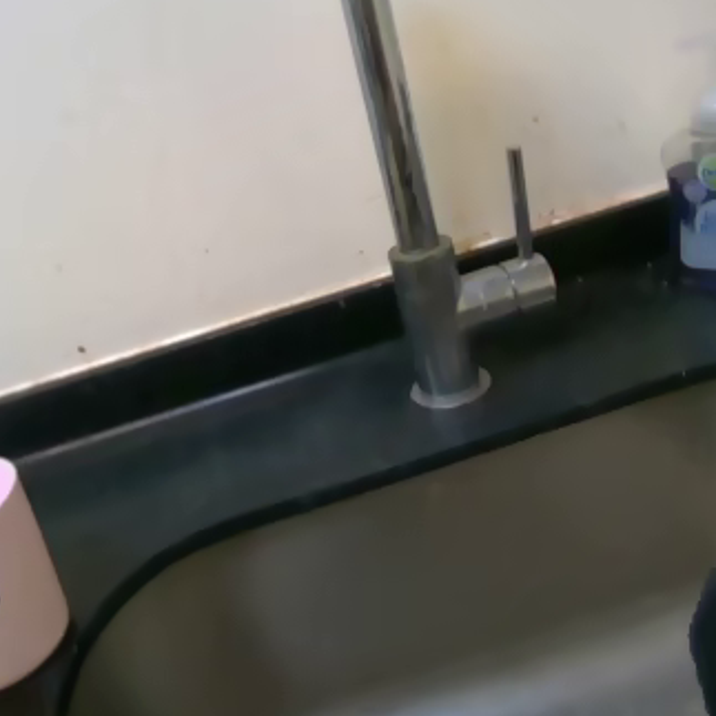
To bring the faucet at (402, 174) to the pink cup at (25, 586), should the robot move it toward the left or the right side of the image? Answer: left
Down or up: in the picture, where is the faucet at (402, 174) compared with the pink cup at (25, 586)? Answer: up
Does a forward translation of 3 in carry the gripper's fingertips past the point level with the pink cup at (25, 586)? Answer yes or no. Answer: no
